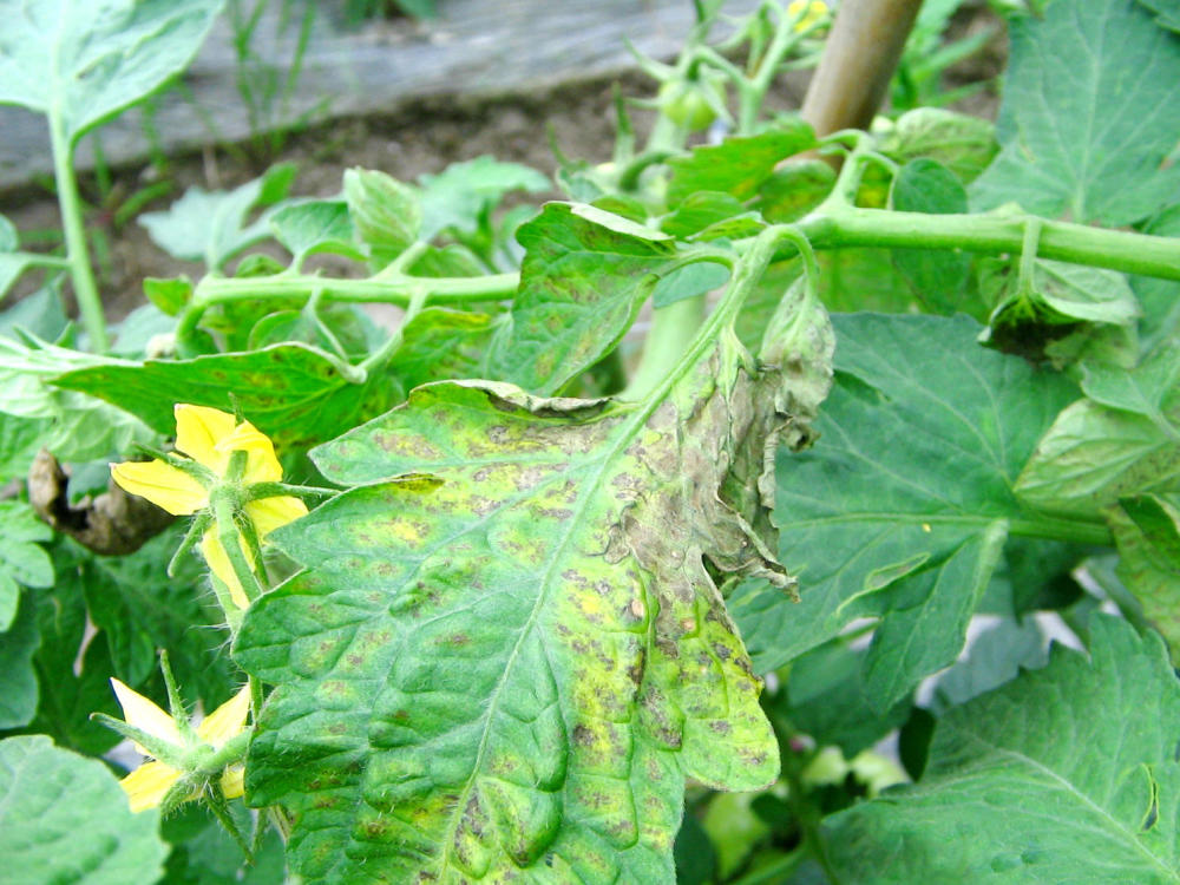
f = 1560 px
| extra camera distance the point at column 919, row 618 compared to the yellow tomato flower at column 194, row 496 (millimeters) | 41 |
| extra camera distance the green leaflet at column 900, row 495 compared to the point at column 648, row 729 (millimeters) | 61 |
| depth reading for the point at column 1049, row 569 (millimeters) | 292 |
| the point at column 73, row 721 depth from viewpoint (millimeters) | 270 |
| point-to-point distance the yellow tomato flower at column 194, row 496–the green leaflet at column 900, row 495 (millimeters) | 116 |
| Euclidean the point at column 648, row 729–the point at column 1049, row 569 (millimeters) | 124 |
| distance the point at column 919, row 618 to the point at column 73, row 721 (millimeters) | 145 |
